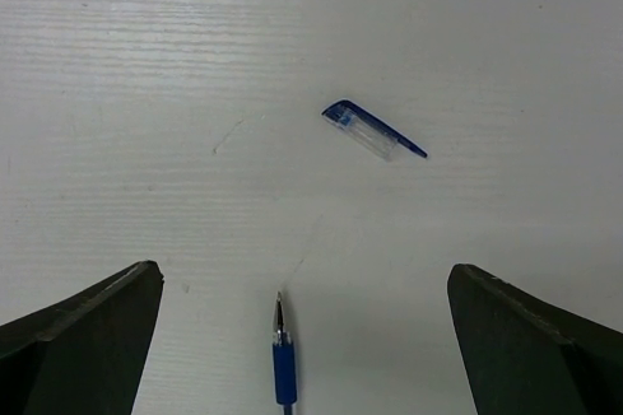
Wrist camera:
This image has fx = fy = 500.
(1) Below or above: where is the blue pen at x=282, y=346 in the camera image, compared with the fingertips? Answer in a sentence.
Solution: The blue pen at x=282, y=346 appears below the fingertips in the camera image.
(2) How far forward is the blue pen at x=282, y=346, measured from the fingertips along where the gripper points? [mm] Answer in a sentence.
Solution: The gripper's remaining advance to be level with the blue pen at x=282, y=346 is 22 mm.
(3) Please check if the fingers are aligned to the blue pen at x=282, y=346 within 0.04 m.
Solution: No.
